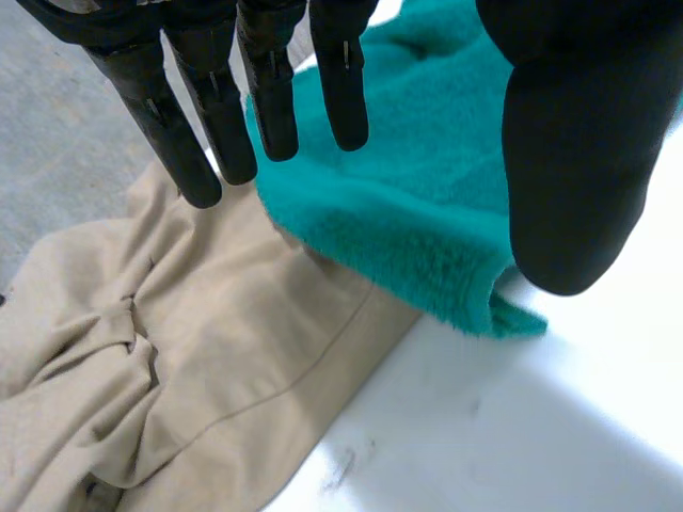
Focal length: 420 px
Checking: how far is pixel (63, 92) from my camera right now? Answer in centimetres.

Close to 54.1 cm.

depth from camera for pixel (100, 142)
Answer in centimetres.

Looks like 58.2 cm.

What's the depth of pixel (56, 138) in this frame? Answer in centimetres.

Maybe 55.6 cm.

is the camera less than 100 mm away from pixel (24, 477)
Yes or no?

no

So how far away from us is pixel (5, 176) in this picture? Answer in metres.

Depth: 0.547 m.

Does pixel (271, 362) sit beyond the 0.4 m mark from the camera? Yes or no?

no

